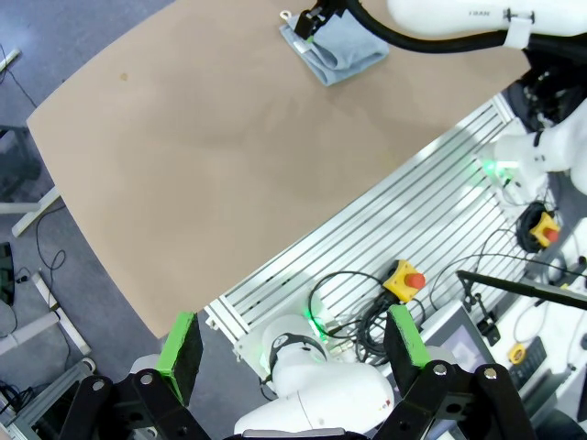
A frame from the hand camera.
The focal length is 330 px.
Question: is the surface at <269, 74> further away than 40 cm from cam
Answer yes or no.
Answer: Yes

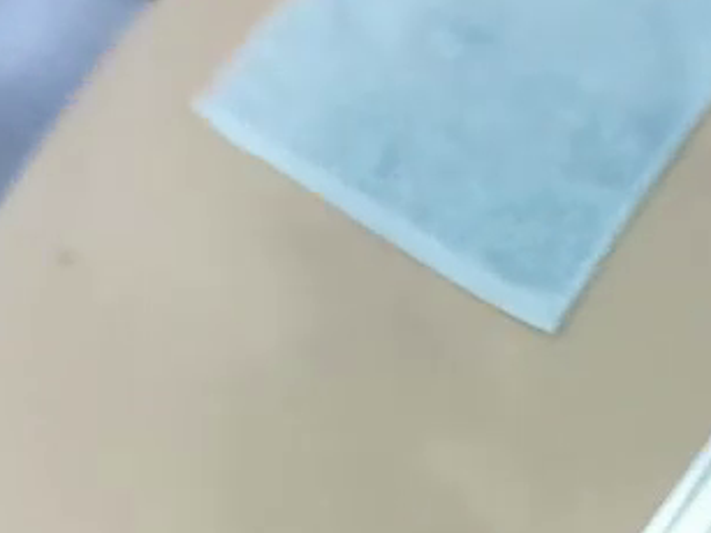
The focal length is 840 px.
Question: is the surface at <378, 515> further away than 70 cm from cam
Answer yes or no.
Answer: No

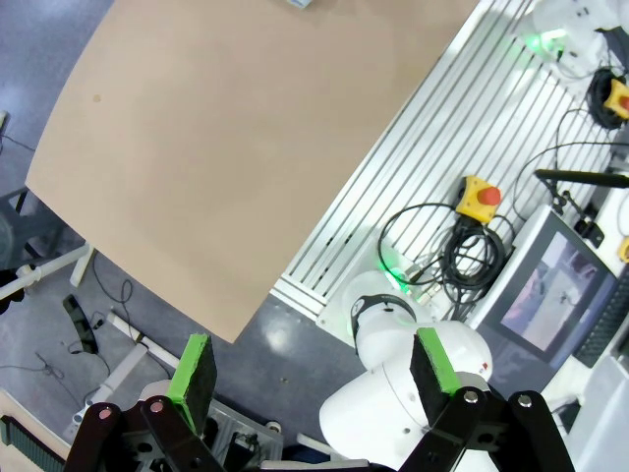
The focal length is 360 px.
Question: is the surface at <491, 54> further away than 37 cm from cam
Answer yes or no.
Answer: Yes

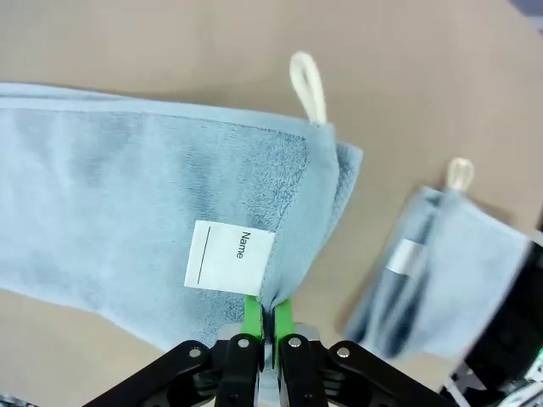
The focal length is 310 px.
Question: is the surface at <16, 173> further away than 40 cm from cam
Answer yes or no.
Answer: No

